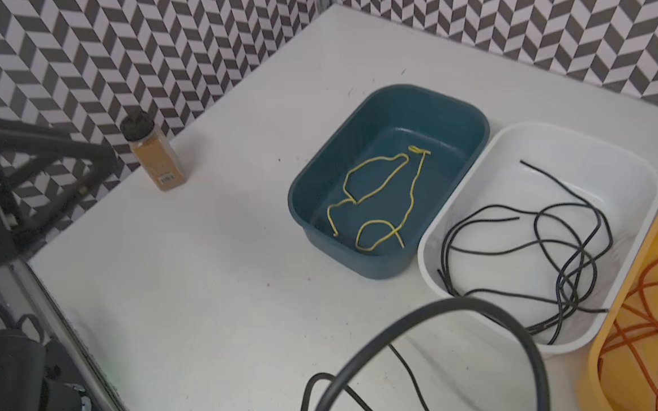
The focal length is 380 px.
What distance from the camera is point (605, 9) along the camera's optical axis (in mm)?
554

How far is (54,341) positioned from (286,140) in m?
0.428

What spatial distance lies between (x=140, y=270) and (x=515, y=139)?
20.65 inches

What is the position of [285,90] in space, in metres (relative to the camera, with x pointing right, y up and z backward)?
(-0.081, 0.196, -0.720)

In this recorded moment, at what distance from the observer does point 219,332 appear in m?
0.445

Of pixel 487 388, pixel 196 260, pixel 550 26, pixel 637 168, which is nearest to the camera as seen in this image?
pixel 487 388

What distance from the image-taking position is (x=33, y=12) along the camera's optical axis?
478 millimetres

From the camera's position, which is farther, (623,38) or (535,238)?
(623,38)

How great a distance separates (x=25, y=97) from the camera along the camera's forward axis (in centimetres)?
49.9

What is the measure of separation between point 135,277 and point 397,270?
1.193 feet

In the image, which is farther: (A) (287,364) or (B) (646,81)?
(B) (646,81)

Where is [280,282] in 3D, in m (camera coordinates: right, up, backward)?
(-0.061, -0.094, -0.472)

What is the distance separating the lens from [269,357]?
1.369 ft

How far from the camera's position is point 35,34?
1.597 ft

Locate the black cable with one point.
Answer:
[572,276]

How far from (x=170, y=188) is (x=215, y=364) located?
0.961ft

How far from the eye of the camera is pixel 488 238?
1.492ft

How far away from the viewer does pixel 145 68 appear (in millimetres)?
610

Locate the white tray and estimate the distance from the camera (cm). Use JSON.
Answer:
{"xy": [575, 143], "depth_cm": 46.3}
